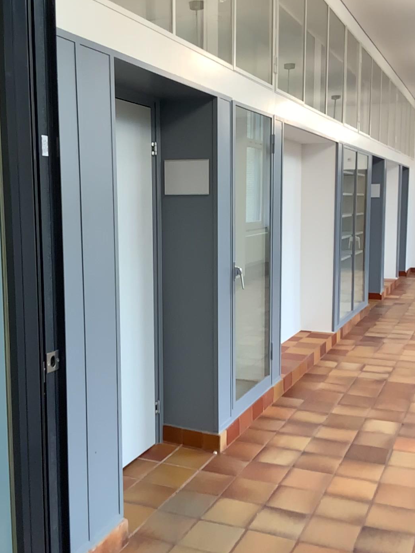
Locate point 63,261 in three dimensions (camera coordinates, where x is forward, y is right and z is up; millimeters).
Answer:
(2450, -555, 56)

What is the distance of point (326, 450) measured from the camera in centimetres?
394

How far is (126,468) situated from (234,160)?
2.10 meters

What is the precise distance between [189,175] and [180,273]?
0.61 m

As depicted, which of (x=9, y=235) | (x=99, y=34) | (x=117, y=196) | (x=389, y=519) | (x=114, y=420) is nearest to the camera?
(x=9, y=235)

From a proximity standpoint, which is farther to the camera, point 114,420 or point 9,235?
point 114,420

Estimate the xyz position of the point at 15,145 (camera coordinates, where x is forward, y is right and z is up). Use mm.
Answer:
(1512, -457, 313)

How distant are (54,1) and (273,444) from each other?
286 cm

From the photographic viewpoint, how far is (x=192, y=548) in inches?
112

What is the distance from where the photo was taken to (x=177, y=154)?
3.85 m

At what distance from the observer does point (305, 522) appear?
3.07m

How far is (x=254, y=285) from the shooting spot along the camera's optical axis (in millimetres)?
4856

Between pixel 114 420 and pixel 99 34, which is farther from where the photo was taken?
pixel 114 420

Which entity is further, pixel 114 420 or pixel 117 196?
pixel 117 196

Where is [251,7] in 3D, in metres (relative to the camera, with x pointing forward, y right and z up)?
(4.36, 0.31, 1.85)

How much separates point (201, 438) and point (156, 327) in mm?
760

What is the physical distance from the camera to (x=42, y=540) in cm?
157

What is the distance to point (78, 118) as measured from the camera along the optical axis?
2.48 meters

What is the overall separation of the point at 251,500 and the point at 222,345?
97cm

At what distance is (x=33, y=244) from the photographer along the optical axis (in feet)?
4.94

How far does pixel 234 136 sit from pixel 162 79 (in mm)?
1049

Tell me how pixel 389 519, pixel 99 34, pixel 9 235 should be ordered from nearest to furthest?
pixel 9 235
pixel 99 34
pixel 389 519

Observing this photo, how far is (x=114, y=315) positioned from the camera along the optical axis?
106 inches
